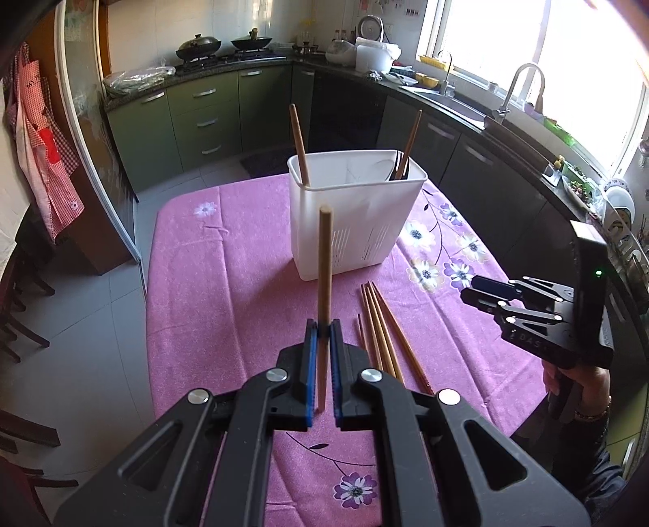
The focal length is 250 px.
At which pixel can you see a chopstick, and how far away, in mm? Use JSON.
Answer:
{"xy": [325, 264], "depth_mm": 115}

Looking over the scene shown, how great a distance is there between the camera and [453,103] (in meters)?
1.00

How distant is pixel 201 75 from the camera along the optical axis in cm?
104.7

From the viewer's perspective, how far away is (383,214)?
0.27m

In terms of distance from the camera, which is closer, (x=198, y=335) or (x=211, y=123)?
(x=198, y=335)

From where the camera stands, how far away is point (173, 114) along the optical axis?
44.82 inches

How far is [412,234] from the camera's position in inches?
16.23

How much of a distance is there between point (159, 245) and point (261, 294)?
205mm

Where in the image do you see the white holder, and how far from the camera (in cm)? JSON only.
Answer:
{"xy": [353, 227], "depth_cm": 27.1}

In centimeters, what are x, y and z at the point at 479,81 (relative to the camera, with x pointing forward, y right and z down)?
(95.7, 95.4, -111.6)

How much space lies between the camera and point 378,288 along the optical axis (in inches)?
13.47

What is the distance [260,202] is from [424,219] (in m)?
0.31

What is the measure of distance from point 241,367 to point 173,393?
3.70 inches

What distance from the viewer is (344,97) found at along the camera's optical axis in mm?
1129

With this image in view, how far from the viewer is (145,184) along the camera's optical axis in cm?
138.1

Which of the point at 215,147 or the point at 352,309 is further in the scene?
the point at 215,147

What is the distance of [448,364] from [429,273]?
14.6cm

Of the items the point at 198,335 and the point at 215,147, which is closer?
the point at 198,335

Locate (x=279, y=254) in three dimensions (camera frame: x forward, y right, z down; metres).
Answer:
(0.362, -0.062, -0.017)
